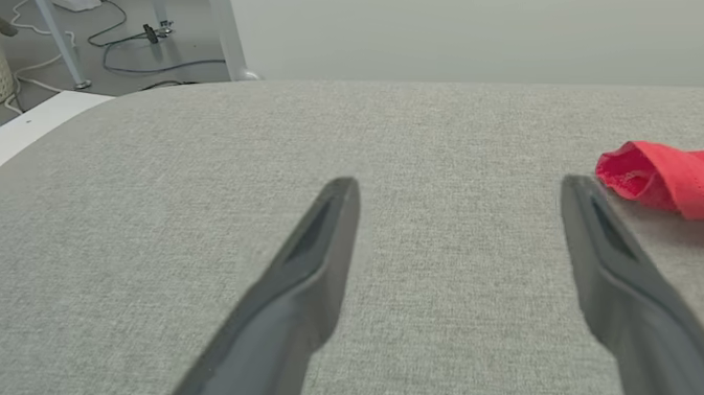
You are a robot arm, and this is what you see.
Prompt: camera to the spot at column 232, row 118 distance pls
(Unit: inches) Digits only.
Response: 15.1

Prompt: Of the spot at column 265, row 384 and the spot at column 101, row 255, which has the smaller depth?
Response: spot at column 265, row 384

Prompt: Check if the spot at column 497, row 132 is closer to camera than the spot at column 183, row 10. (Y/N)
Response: Y

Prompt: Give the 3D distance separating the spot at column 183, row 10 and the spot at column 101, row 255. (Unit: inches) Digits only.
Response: 63.9

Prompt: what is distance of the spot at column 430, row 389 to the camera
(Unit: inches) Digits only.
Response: 7.7

